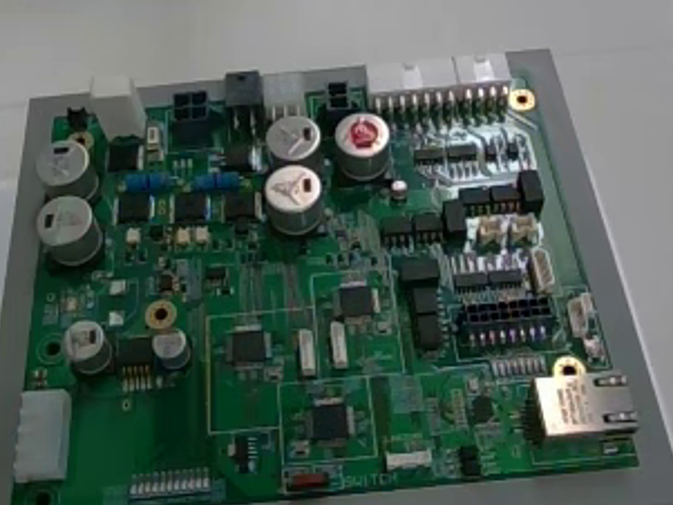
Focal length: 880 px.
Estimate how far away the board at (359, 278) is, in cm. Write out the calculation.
Real size ≈ 17.3 cm
Edge pixels: (33, 309), (580, 258)
Size in the image = √((580 − 33)² + (309 − 258)²) = 549 px
Distance = focal length × real size ÷ size in the image = 880 × 17.3 ÷ 549 = 27.7 cm
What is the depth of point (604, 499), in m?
0.237
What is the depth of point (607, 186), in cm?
45.4
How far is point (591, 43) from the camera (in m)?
0.514
